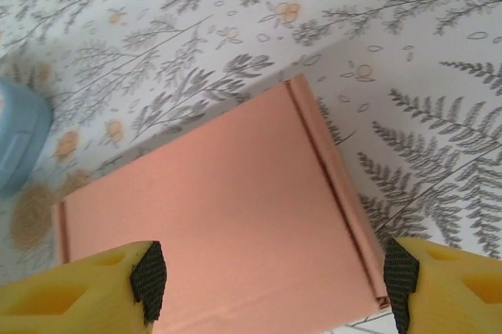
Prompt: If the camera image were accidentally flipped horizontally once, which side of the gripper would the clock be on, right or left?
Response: right

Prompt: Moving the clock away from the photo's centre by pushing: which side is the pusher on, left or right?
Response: right

